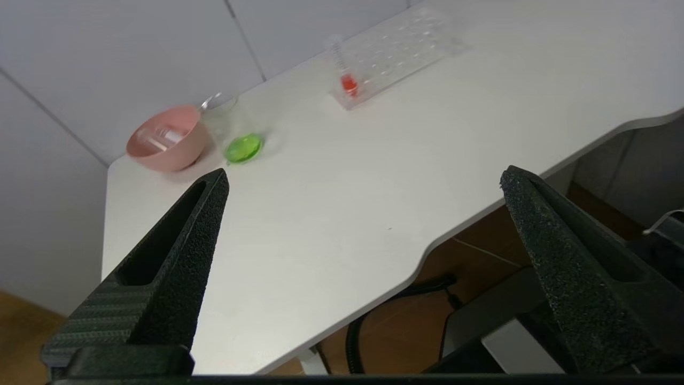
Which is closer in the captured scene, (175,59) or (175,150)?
(175,150)

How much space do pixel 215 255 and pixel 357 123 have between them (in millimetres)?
317

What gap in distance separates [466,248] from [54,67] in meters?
1.206

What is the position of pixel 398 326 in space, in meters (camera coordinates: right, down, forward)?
(0.194, 0.439, 1.103)

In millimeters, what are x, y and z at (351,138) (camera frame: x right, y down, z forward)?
(23, -87, 585)

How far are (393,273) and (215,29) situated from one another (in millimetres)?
586

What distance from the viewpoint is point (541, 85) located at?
546 millimetres

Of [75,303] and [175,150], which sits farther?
[75,303]

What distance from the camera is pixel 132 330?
0.065 m

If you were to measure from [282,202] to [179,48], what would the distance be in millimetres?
401

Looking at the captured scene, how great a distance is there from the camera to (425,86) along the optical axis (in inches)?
24.28

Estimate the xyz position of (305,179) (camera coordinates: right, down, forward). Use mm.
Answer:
(-53, -16, 551)

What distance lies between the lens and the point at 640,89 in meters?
0.489

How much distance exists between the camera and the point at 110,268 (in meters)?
0.537

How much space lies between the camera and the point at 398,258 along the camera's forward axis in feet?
1.402

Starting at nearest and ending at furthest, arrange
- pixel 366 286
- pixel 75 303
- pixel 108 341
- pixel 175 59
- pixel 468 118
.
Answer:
1. pixel 108 341
2. pixel 366 286
3. pixel 468 118
4. pixel 175 59
5. pixel 75 303

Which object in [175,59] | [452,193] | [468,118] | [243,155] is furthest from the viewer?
[175,59]

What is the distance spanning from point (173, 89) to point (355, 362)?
0.912m

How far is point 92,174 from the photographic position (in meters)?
0.762

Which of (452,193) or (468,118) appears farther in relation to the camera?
(468,118)

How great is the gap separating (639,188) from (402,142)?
37.08 inches

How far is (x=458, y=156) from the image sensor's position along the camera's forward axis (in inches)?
19.74

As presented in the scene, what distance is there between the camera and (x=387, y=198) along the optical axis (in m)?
0.488
